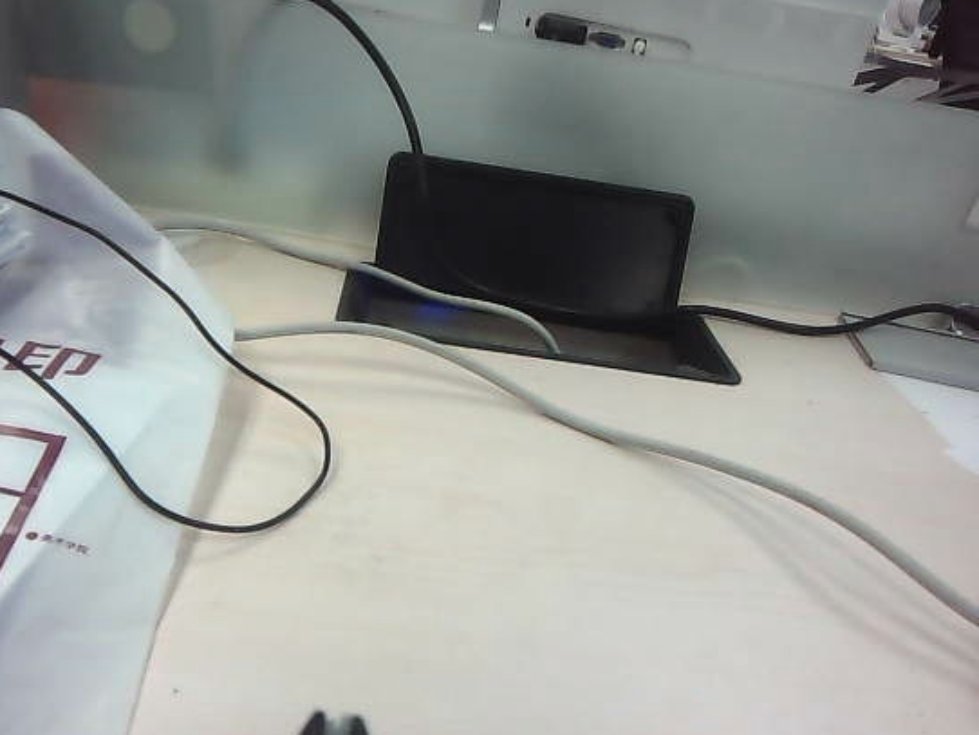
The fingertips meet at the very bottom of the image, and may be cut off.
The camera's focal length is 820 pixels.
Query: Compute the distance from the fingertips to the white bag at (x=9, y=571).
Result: 21.6cm
